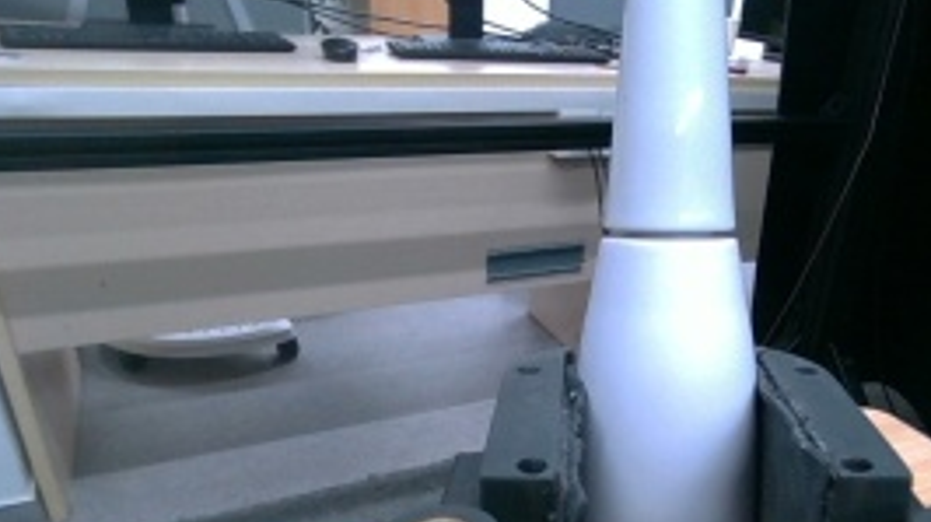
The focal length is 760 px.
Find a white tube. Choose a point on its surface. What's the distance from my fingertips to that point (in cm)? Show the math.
Where the fingertips would meet: at (646, 422), depth ≈ 11.4 cm
White tube: at (666, 338), depth ≈ 9.3 cm
Ahead = object depth - fingertip depth = 9.3 - 11.4 = -2.1 cm
Right of the fingertips ≈ 0.1 cm
Down from the fingertips ≈ -1.2 cm
Distance = √(ahead² + right² + down²) = √((-2.1)² + 0.1² + (-1.2)²) = 2.4 cm
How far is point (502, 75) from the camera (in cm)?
126.6
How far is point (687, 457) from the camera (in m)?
0.09
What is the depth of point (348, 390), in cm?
168.1
